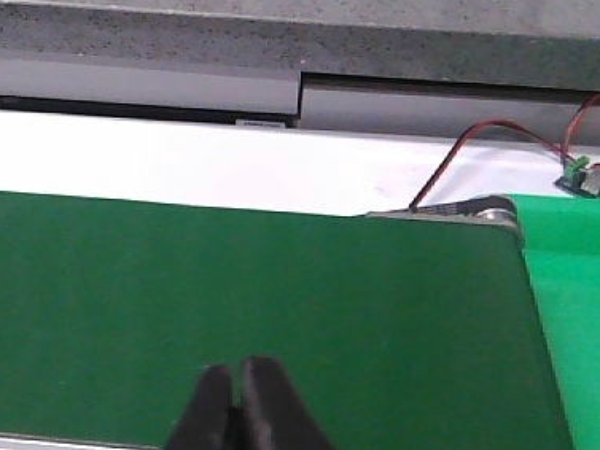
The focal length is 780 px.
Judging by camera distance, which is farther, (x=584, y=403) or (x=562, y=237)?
(x=562, y=237)

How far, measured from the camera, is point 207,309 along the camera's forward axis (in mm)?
356

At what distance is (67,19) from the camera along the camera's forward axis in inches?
20.68

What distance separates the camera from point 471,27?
0.528 metres

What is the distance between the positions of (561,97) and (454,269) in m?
0.249

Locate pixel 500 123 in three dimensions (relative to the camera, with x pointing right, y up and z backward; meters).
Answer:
(0.141, 0.072, -0.568)

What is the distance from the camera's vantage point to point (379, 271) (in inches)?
15.06

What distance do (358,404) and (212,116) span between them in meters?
0.330

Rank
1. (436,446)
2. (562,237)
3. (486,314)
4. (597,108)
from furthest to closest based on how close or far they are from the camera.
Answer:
(597,108) → (562,237) → (486,314) → (436,446)

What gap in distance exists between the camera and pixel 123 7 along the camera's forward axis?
52.2 centimetres

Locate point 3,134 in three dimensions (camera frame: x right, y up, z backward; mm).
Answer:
(-217, 67, -560)

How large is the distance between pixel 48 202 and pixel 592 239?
0.320 m

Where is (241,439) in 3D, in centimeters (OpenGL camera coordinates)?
(-0.7, -2.5, -9.0)

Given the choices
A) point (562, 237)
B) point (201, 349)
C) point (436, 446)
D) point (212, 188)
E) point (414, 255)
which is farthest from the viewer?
point (212, 188)

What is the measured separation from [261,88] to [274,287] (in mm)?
249

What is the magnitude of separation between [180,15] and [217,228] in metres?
0.193

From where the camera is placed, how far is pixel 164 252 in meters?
0.383

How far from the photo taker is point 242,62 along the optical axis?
0.543 m

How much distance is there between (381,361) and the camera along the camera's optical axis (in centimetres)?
34.0

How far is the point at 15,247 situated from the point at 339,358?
6.62 inches

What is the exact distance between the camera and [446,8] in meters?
0.548

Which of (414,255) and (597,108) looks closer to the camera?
(414,255)

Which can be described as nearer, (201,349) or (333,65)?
(201,349)
